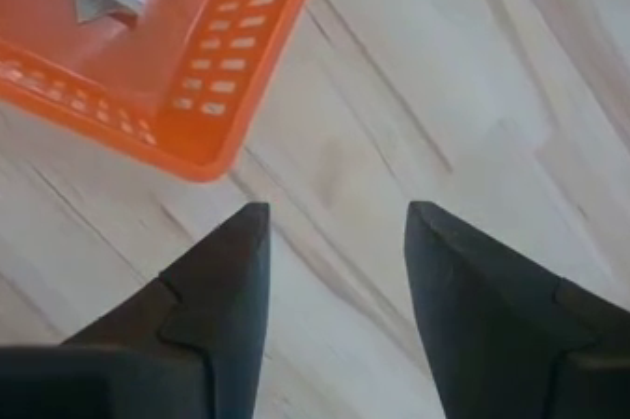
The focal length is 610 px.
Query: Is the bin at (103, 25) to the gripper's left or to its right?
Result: Left!
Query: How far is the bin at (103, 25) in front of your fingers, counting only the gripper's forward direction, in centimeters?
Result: I'd say 10.4 cm.
